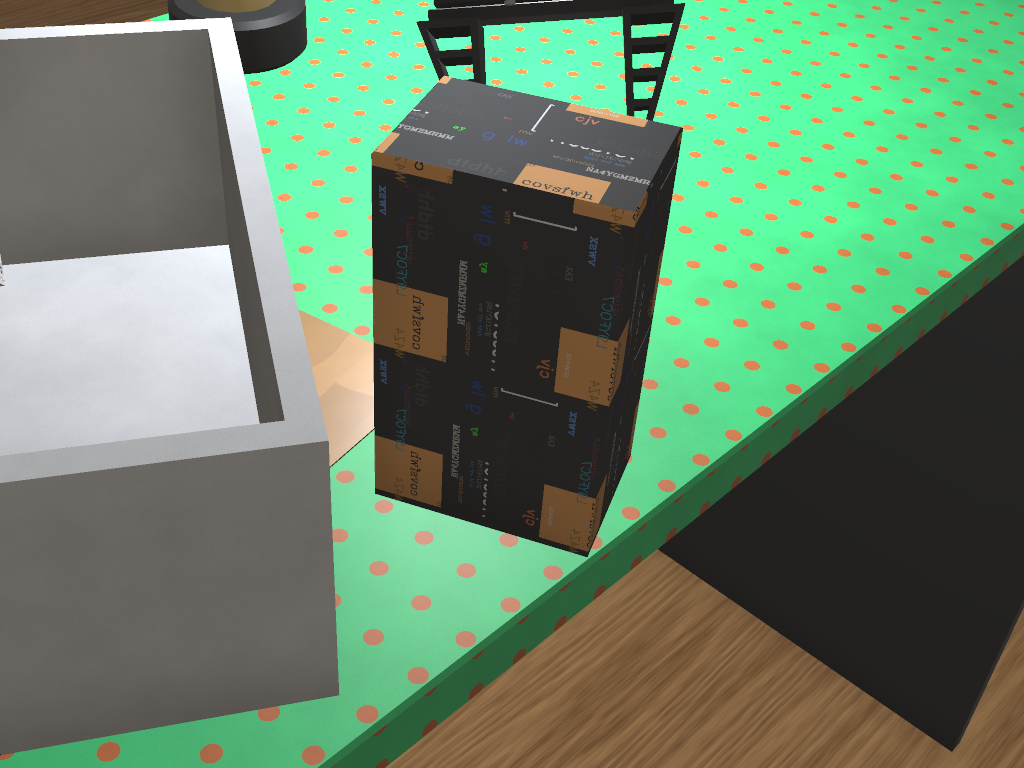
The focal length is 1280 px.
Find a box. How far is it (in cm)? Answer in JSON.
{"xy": [514, 305], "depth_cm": 44.3}
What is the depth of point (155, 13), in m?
3.033
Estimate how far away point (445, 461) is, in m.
0.500
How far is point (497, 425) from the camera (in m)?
0.479
